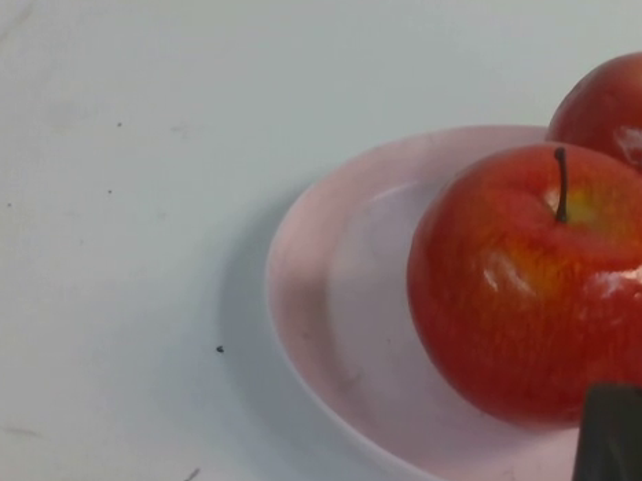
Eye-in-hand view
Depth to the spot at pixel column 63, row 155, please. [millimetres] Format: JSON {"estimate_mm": 370}
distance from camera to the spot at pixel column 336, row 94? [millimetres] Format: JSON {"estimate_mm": 404}
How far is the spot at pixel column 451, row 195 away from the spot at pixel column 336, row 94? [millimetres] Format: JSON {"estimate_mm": 190}
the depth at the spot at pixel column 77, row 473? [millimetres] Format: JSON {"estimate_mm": 244}
